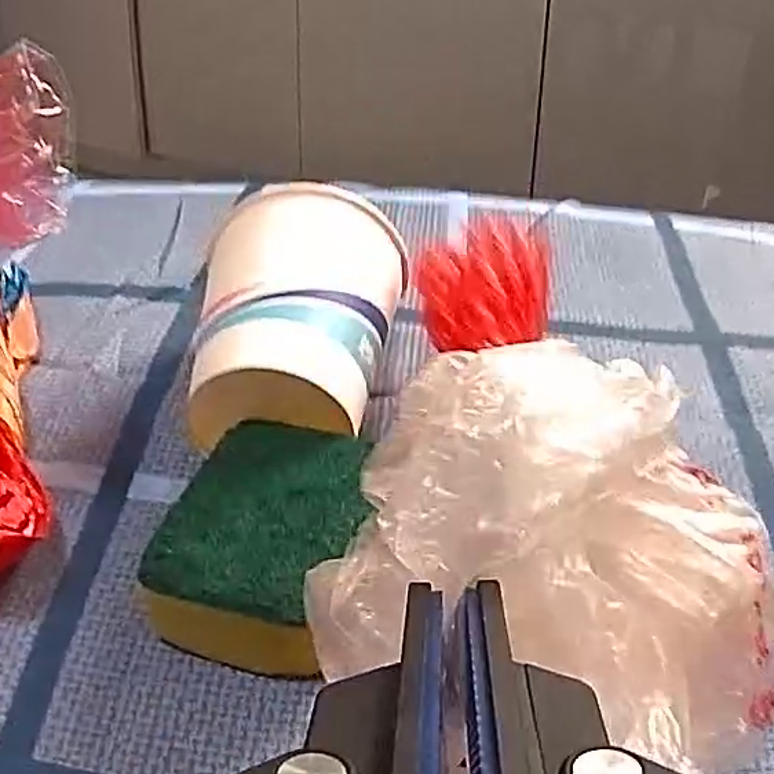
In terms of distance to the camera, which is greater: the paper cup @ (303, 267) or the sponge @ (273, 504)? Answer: Farther: the paper cup
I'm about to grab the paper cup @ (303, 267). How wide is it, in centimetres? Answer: 5.8 centimetres
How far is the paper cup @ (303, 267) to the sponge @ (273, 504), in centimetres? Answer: Best guess: 8.1 centimetres.
